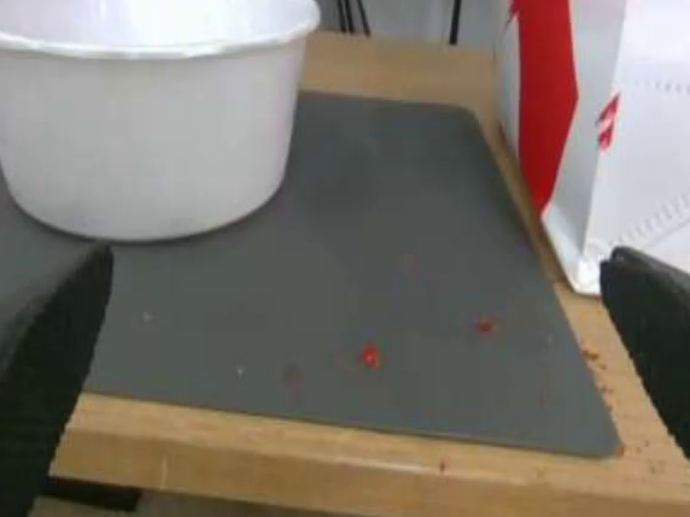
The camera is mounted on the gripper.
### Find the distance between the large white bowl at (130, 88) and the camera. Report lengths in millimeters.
About 287 millimeters.

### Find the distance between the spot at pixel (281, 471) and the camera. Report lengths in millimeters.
About 231 millimeters.

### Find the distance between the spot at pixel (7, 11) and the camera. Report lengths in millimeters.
About 394 millimeters.

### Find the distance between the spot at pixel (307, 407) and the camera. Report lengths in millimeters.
About 249 millimeters.

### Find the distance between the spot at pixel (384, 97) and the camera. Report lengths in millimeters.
About 604 millimeters.

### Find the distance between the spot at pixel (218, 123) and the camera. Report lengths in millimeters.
About 319 millimeters.

